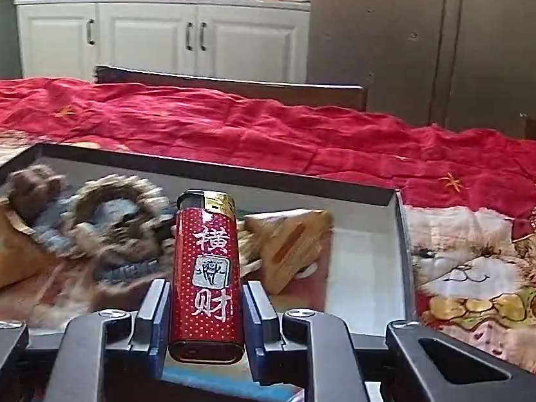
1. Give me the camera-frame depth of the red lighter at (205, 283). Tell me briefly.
The camera is 0.135 m from the red lighter at (205, 283).
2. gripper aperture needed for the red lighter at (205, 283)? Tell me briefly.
About 0.019 m.
